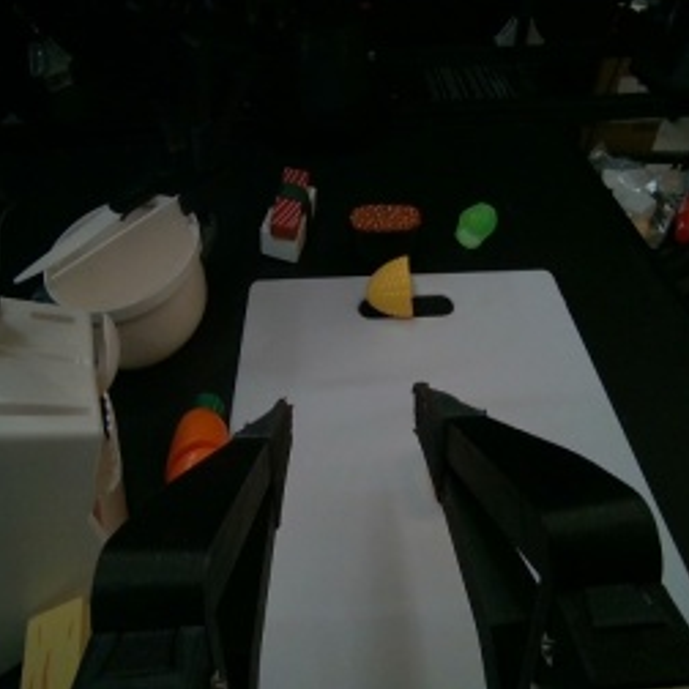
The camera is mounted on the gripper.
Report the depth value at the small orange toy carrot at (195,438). About 24.2 cm.
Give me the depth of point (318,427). About 27.7 cm.
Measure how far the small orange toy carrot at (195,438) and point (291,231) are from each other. About 16.4 cm.
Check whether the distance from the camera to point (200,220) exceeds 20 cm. Yes.
